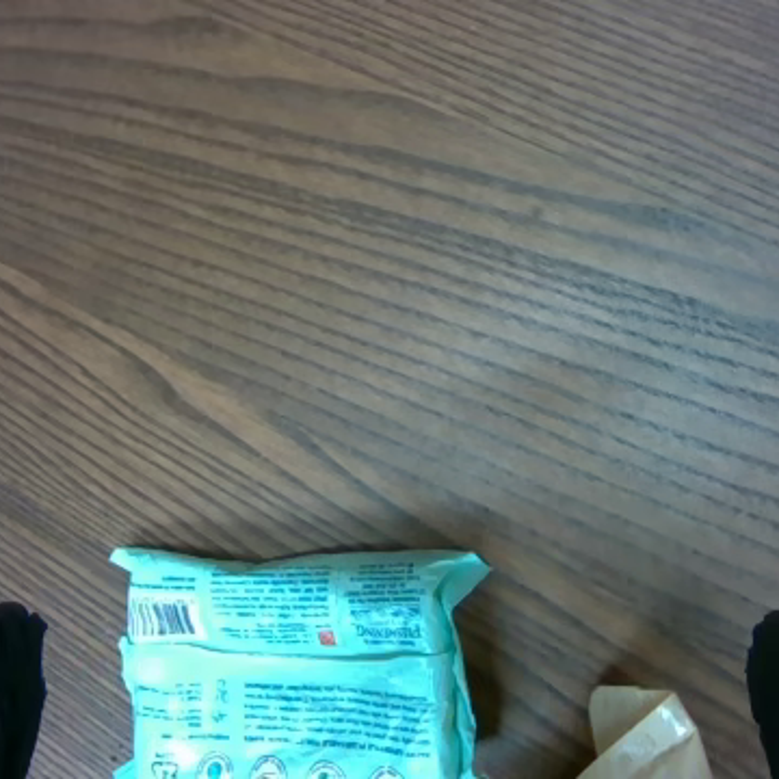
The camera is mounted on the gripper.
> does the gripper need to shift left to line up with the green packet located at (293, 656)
Yep.
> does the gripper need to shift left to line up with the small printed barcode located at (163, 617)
Yep.
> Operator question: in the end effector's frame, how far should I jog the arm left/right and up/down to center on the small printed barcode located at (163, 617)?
82 millimetres to the left and 92 millimetres down.
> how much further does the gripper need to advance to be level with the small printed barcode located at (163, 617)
~103 millimetres.
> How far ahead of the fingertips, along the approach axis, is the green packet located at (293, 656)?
~87 millimetres.
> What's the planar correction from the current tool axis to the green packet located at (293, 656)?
37 millimetres to the left and 91 millimetres down.
